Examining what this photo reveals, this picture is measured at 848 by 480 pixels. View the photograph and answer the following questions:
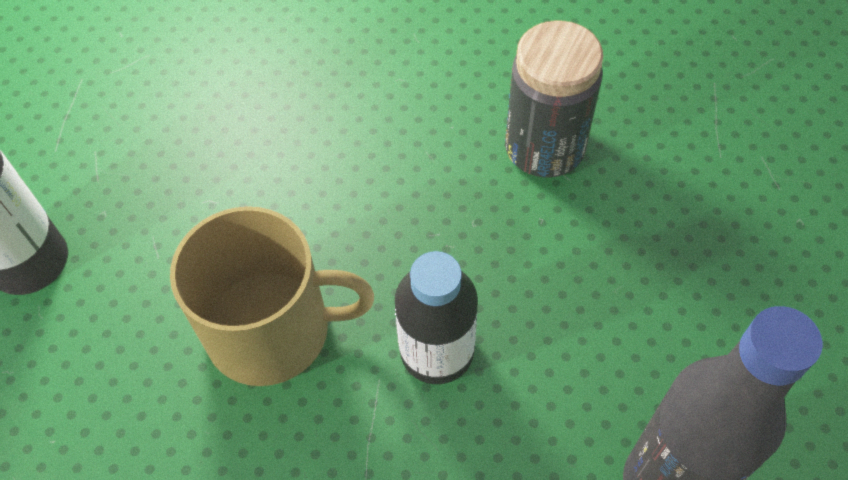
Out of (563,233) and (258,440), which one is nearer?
(258,440)

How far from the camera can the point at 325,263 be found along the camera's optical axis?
26.42 inches

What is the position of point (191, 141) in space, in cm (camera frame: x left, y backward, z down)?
(18.8, -73.0, -8.0)

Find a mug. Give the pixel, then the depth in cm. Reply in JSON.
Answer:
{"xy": [251, 287], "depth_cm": 65.8}

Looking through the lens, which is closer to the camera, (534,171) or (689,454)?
(689,454)

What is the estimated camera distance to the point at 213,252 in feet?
2.004

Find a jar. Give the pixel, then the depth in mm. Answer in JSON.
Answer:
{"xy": [553, 98], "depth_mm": 621}

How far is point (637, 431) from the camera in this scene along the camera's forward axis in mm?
603

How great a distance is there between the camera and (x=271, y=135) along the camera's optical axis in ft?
2.399

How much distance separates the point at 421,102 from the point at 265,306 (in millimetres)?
219

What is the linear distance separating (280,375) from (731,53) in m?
0.463

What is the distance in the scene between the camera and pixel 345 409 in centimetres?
61.4

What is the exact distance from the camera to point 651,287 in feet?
2.152

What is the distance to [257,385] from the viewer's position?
0.623 m

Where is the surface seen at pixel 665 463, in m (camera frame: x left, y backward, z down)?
(-0.132, -0.493, 0.122)

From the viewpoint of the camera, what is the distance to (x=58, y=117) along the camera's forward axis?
745mm

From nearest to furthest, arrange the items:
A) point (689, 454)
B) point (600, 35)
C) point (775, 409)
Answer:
point (775, 409), point (689, 454), point (600, 35)

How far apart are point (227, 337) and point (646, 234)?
1.051 feet

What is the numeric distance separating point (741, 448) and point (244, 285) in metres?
0.367
